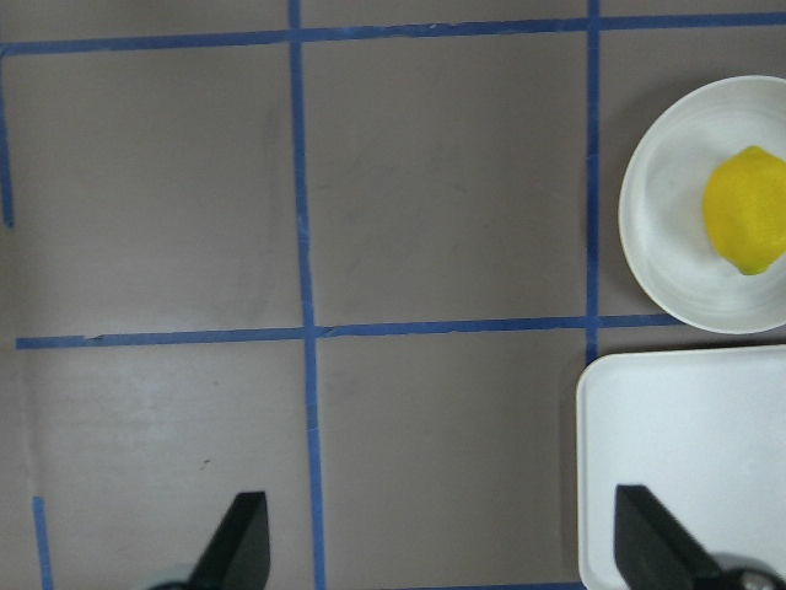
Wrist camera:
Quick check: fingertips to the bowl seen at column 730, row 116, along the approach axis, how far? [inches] Close to 12.4 in.
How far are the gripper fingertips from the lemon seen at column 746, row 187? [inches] The fingertips are 14.8 in from the lemon seen at column 746, row 187.
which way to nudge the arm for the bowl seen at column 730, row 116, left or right Pretty sure it's right.
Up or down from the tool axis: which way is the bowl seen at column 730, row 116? In the gripper frame, the vertical direction toward the bowl seen at column 730, row 116 is up.
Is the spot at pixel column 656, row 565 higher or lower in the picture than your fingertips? The spot at pixel column 656, row 565 is lower in the picture.
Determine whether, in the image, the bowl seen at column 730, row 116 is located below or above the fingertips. The bowl seen at column 730, row 116 appears above the fingertips in the image.
